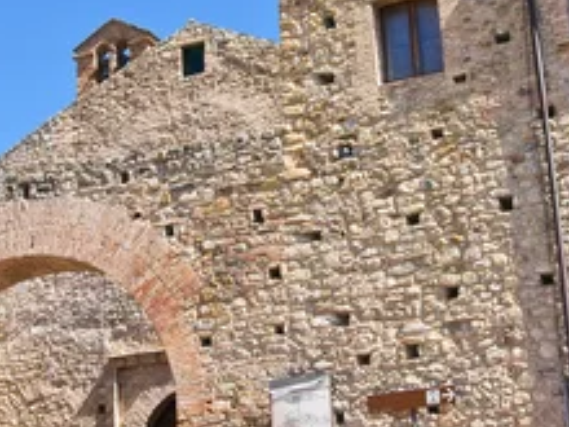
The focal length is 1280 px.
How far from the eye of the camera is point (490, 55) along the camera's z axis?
13.7 m

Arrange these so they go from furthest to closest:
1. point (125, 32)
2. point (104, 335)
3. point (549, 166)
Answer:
point (125, 32)
point (104, 335)
point (549, 166)

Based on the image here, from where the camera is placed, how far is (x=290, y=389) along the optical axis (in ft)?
45.1

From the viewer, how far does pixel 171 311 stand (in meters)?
14.8

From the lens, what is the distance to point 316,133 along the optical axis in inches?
572

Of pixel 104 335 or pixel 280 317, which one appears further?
pixel 104 335

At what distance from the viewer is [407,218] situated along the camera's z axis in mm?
13790

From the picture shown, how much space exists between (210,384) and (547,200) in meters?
4.24

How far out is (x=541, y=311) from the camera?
1290cm

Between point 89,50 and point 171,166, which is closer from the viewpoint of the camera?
point 171,166

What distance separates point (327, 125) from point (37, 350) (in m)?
8.45

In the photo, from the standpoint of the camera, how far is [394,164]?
13985 millimetres

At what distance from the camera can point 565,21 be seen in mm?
13438

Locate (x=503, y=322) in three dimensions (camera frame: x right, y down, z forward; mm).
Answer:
(2231, 1108, 13033)

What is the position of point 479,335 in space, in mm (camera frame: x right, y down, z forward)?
(2001, 1242, 13096)

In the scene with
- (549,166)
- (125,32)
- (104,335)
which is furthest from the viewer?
(125,32)

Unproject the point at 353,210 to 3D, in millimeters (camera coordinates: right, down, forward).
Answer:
(759, -30, 14112)

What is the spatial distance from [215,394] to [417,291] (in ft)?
8.45

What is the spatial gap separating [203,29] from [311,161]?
302 inches

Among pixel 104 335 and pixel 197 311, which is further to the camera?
pixel 104 335

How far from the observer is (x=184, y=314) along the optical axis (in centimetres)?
1469

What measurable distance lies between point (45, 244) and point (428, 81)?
16.3 feet

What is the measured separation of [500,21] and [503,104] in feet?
3.12
